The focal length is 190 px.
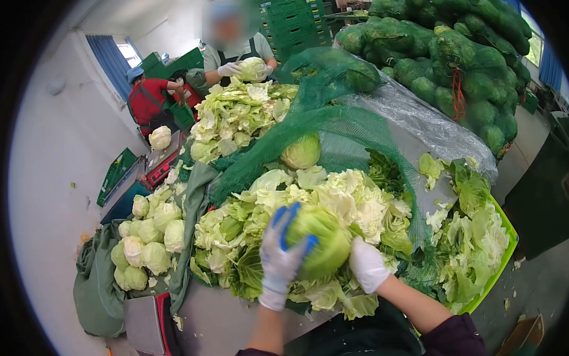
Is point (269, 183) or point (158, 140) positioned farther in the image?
point (158, 140)

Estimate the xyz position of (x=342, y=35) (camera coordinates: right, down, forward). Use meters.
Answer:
(0.371, -0.994, 0.991)

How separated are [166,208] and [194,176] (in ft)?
0.622

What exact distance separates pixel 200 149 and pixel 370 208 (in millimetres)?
761

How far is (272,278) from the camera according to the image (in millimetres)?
316

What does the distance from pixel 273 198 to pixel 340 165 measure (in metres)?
0.290

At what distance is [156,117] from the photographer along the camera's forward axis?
1.345 meters

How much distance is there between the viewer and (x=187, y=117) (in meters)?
1.760

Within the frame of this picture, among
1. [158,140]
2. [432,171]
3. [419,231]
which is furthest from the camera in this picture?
[158,140]

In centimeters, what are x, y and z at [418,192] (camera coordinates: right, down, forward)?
(43.5, 4.0, 50.7)

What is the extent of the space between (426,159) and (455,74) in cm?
41.8

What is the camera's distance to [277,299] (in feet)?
0.994

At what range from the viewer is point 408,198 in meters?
0.488

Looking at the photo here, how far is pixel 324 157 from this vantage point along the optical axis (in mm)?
671

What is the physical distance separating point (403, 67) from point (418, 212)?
0.742 meters

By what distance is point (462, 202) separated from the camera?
0.393 meters

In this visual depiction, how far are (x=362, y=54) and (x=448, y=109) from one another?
667 mm

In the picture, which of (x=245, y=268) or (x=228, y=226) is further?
(x=228, y=226)

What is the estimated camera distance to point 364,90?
83.9 cm

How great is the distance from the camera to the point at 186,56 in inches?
91.33

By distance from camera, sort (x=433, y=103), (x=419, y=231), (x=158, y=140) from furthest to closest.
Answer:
(x=158, y=140)
(x=433, y=103)
(x=419, y=231)

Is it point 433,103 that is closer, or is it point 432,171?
point 432,171

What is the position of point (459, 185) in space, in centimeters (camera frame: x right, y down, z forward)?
(57.9, 1.2, 43.1)
